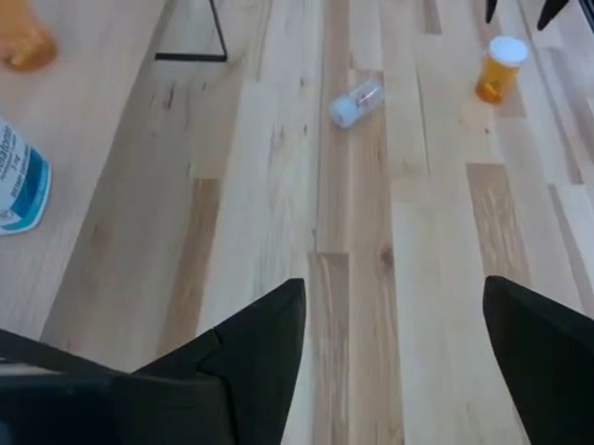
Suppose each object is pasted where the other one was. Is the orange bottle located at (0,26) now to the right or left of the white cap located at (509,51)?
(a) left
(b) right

(b)

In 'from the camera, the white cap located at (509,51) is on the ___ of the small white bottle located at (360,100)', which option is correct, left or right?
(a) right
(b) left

(a)

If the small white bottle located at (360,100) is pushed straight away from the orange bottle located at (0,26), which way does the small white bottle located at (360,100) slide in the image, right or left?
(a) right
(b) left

(a)

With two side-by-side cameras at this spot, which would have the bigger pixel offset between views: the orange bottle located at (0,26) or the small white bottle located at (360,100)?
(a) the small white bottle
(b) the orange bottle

(b)

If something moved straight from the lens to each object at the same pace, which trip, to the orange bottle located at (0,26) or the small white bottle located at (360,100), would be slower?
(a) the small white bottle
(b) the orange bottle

(a)

